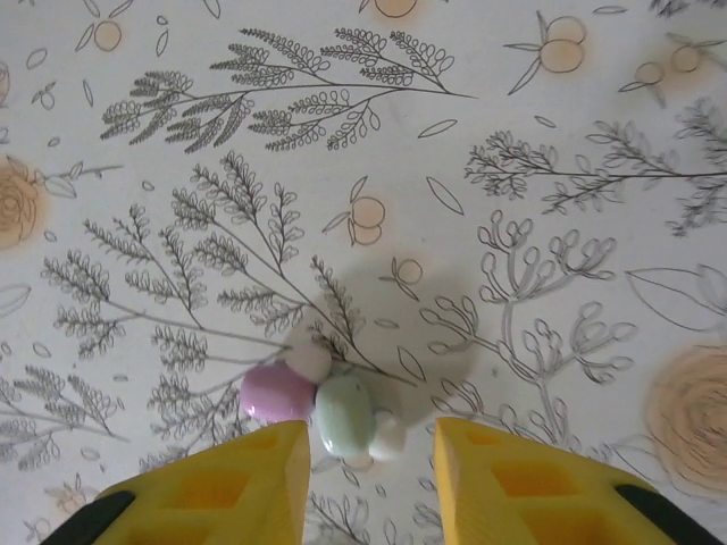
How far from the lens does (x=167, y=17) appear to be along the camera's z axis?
5.26 inches

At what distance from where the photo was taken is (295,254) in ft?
0.423

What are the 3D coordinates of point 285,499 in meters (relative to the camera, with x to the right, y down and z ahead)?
(-0.013, 0.035, 0.069)

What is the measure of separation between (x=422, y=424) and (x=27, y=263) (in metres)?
0.135

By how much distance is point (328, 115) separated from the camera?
127mm

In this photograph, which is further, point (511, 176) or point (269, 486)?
point (511, 176)

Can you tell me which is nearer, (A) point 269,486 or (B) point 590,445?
(A) point 269,486

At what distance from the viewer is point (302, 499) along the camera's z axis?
84 mm

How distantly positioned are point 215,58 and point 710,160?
0.457ft

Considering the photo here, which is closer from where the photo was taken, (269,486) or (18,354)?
(269,486)

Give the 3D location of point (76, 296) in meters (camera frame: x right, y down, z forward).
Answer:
(-0.092, 0.008, 0.140)

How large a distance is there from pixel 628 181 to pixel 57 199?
0.169 m

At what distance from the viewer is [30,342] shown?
0.469 feet

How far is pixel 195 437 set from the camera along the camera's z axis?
13.5 cm

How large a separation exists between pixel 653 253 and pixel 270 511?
110 mm

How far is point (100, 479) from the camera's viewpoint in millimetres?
140

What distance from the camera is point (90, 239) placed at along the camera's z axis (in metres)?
0.139
